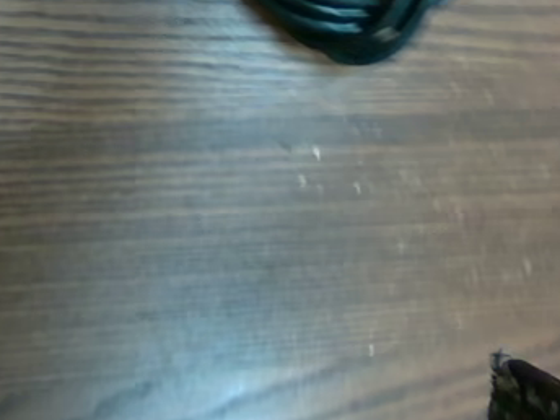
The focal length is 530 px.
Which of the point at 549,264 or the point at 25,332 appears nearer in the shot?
the point at 25,332

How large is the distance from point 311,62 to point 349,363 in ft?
0.370

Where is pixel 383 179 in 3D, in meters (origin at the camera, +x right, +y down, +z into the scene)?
(0.036, -0.011, 0.189)

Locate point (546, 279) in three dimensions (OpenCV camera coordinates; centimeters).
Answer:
(10.4, 2.7, 21.6)

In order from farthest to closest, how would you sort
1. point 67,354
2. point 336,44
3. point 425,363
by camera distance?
point 425,363 → point 67,354 → point 336,44

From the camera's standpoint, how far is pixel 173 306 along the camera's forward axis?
0.184 meters

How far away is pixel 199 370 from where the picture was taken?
192 millimetres

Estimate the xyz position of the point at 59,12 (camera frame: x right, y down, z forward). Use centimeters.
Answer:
(-6.6, -5.9, 15.1)

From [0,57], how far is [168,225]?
0.073 m

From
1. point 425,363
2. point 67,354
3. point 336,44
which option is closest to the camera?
point 336,44

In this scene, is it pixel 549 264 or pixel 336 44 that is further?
pixel 549 264

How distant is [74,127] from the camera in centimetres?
16.1

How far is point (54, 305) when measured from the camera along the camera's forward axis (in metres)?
0.174

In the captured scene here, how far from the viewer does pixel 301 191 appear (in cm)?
18.3

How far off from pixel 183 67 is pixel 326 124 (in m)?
0.051

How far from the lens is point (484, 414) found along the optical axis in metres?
0.227

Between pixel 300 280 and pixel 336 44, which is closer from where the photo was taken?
pixel 336 44

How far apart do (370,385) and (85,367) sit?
107 millimetres

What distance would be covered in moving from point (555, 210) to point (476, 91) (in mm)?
59

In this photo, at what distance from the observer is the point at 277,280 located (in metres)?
0.190

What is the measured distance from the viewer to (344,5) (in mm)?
150

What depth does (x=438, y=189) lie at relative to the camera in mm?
195

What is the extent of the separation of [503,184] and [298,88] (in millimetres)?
86
